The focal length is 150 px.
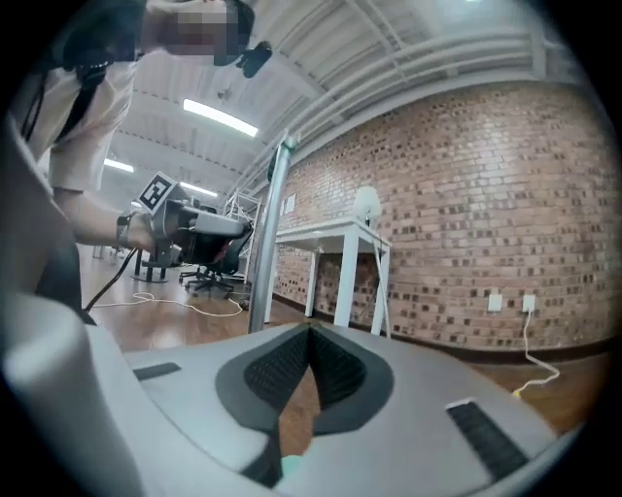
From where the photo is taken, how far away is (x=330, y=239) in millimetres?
795

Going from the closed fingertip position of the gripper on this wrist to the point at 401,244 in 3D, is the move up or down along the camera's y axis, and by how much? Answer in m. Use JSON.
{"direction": "up", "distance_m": 0.073}

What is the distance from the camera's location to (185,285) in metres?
1.468

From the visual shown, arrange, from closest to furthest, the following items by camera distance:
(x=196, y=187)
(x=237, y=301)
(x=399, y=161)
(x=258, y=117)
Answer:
1. (x=399, y=161)
2. (x=237, y=301)
3. (x=258, y=117)
4. (x=196, y=187)

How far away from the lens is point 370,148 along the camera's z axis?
4.217ft

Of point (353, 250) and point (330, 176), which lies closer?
point (353, 250)

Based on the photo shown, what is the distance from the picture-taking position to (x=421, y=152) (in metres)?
0.914

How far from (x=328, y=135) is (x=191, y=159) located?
11.158 feet

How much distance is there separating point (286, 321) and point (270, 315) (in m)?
0.178

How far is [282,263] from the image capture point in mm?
1960

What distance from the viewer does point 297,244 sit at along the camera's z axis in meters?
1.081

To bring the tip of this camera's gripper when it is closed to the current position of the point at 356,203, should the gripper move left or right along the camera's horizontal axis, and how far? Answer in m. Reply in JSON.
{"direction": "right", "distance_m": 0.302}

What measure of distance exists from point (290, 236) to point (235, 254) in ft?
3.597

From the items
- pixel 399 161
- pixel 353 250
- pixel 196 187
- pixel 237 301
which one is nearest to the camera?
pixel 353 250

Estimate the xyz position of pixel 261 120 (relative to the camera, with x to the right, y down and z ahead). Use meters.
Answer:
(-0.858, -2.144, 1.948)

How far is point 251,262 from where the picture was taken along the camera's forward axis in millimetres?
2731

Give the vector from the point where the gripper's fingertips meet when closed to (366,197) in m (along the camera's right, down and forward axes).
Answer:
(0.366, -0.380, 0.798)

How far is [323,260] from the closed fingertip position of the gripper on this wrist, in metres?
1.353

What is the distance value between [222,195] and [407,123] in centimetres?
559.4

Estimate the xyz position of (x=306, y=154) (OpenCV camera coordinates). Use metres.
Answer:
(-0.094, -1.479, 2.114)

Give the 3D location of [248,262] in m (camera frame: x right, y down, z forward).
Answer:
(-1.261, 0.310, 2.724)

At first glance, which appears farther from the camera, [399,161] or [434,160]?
[399,161]

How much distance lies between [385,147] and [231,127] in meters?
2.657

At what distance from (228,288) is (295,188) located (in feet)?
5.584

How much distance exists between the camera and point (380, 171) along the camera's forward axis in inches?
46.42

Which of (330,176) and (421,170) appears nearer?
(421,170)

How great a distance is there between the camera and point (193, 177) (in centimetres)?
349.1
